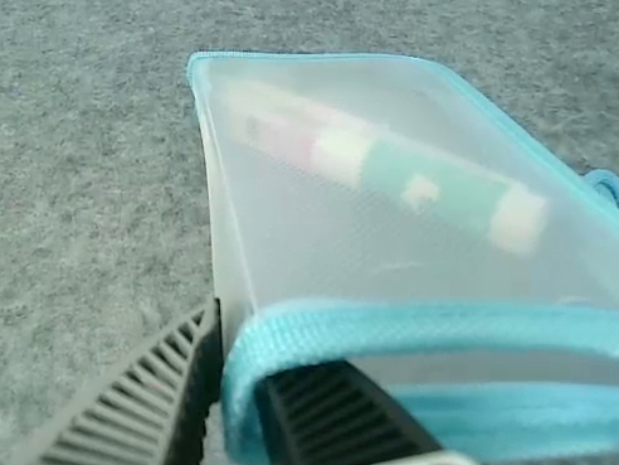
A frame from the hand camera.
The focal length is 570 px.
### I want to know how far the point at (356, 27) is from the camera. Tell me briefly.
The point at (356, 27) lies at roughly 13.3 in from the camera.

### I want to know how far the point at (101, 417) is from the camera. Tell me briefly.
The point at (101, 417) lies at roughly 3.5 in from the camera.

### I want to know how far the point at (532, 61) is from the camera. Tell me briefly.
The point at (532, 61) lies at roughly 12.5 in from the camera.

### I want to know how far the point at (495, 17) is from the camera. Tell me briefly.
The point at (495, 17) lies at roughly 13.5 in from the camera.

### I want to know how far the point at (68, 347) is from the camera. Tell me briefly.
The point at (68, 347) lies at roughly 8.5 in from the camera.

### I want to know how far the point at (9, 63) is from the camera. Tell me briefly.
The point at (9, 63) lies at roughly 12.5 in from the camera.

